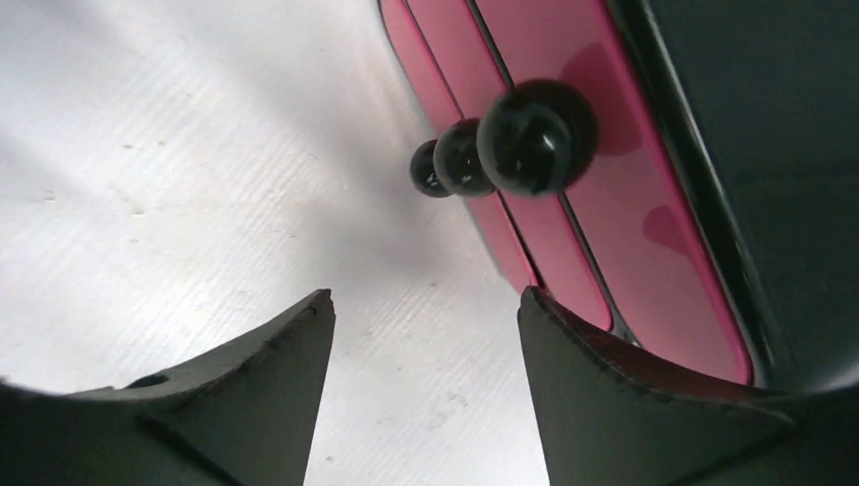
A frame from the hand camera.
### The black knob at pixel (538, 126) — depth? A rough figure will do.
Depth: 11 cm.

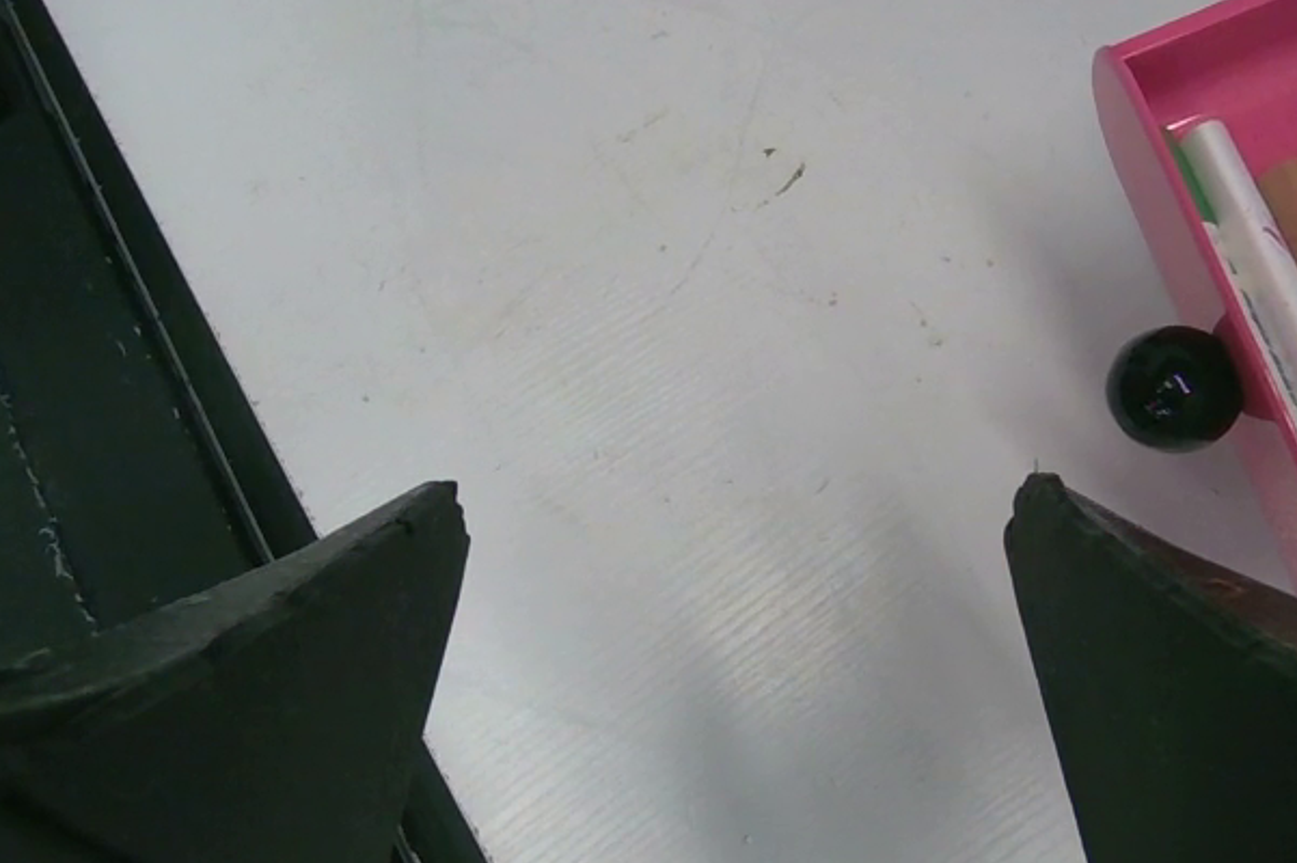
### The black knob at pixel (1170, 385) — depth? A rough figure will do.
Depth: 22 cm.

